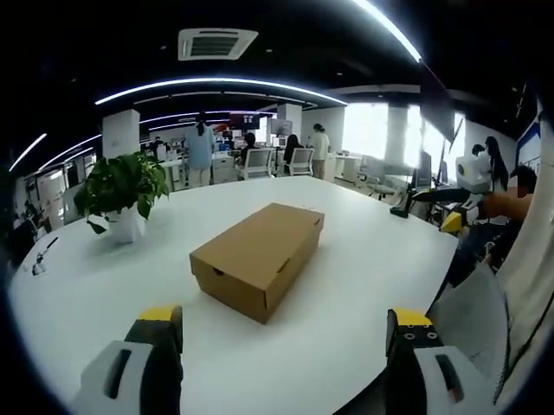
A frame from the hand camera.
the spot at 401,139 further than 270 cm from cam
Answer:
yes
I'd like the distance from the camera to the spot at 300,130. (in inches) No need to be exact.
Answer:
about 231 in
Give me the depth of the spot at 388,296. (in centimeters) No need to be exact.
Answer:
about 32 cm
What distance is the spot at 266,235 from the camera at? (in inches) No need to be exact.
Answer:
about 14 in
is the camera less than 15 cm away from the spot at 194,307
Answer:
no
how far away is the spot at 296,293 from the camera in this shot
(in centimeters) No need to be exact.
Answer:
about 34 cm
